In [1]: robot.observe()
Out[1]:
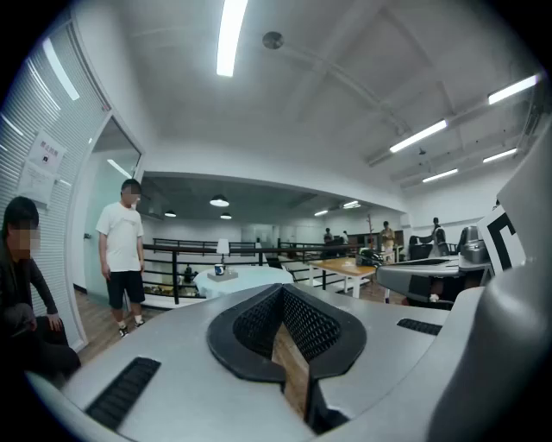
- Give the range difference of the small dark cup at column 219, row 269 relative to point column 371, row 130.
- approx. -4.5 feet
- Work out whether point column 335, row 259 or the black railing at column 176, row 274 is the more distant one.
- point column 335, row 259
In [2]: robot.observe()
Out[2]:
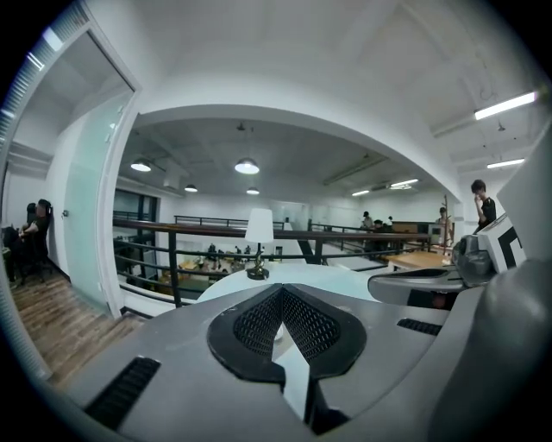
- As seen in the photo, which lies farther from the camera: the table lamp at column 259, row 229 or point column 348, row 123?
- point column 348, row 123
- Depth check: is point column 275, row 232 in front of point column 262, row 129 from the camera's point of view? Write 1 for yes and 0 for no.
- 1
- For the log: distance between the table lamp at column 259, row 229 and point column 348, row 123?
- approx. 4.9 feet
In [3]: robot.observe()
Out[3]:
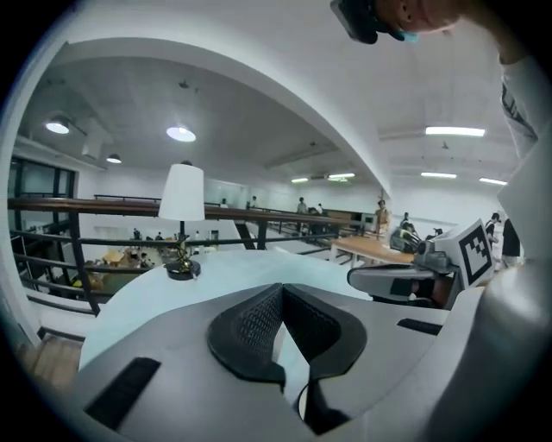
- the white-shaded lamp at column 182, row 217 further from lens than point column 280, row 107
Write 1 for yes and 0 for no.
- 0
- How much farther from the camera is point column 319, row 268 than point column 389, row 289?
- approx. 1.7 feet
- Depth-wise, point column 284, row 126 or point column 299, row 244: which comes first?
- point column 284, row 126
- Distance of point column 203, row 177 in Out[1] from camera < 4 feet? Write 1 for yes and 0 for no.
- 0
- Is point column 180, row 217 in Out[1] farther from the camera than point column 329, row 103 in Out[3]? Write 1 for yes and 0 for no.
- 1
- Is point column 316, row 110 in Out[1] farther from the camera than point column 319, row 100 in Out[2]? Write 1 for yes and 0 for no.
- 1
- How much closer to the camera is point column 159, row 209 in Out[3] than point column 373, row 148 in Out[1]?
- 8.8 feet
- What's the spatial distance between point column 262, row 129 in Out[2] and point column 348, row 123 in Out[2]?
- approx. 7.1 feet
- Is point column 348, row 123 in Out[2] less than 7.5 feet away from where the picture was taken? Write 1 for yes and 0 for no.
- 1
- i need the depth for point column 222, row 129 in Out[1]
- approx. 6.8 feet
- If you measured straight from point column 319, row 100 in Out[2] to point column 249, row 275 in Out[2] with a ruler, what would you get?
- approx. 5.9 feet
